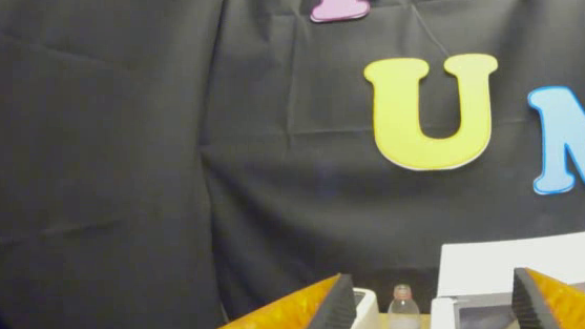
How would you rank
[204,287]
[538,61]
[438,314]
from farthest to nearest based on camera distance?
1. [204,287]
2. [538,61]
3. [438,314]

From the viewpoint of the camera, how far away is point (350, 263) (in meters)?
0.836

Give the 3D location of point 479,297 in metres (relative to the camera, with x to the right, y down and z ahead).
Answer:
(0.245, 0.232, 0.398)

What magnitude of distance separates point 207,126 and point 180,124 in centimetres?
10.6

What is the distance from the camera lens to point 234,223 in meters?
0.958

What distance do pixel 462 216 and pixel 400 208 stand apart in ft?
0.516

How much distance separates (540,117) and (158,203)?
101.7 centimetres

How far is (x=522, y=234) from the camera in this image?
0.684 meters

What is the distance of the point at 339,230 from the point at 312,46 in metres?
0.580

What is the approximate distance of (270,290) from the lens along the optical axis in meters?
0.929

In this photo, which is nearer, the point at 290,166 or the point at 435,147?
the point at 435,147

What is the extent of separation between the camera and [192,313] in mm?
837

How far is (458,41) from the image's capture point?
2.501ft

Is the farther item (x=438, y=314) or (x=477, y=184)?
(x=477, y=184)

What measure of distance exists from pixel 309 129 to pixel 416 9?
49.4cm

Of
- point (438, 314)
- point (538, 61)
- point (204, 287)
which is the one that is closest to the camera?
point (438, 314)

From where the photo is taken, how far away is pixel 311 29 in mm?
928

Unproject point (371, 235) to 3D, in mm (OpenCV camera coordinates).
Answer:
(187, 206, 816)

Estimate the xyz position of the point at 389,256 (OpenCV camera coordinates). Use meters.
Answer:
(0.226, 0.270, 0.800)

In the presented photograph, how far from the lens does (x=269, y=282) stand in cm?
92.8

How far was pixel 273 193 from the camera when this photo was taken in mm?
912

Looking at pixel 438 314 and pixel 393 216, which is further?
pixel 393 216

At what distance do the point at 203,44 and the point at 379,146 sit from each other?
652mm
